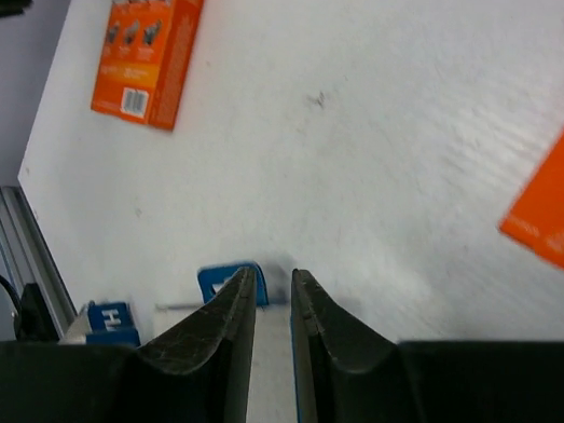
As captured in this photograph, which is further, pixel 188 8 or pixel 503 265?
pixel 188 8

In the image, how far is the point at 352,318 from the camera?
0.314 feet

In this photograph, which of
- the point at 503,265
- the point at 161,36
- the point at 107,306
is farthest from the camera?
the point at 107,306

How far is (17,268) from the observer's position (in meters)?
0.53

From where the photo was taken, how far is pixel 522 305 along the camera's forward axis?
15.8cm

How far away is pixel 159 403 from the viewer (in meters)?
0.04

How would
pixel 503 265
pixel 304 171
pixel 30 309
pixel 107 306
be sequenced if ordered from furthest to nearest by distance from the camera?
pixel 30 309 → pixel 107 306 → pixel 304 171 → pixel 503 265

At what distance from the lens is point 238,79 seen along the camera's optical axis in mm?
274

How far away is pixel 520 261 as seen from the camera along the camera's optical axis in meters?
0.16

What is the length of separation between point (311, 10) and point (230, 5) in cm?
7.5

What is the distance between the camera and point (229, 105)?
10.97 inches

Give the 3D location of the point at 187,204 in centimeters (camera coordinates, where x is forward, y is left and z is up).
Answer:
(30.1, 6.7, 0.5)

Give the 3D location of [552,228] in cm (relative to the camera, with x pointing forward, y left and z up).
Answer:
(13.3, -8.5, -0.5)

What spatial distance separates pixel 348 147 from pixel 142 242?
0.20 metres

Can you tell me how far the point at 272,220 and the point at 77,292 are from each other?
10.36 inches

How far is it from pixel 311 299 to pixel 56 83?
1.626 ft

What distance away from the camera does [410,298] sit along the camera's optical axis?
186 mm

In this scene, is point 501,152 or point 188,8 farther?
point 188,8

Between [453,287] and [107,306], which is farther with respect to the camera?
[107,306]

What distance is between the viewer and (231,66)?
0.28m

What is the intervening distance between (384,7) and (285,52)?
64 millimetres

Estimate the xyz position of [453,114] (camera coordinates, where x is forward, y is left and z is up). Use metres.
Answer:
(0.181, -0.073, 0.041)

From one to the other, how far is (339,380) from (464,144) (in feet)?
0.52
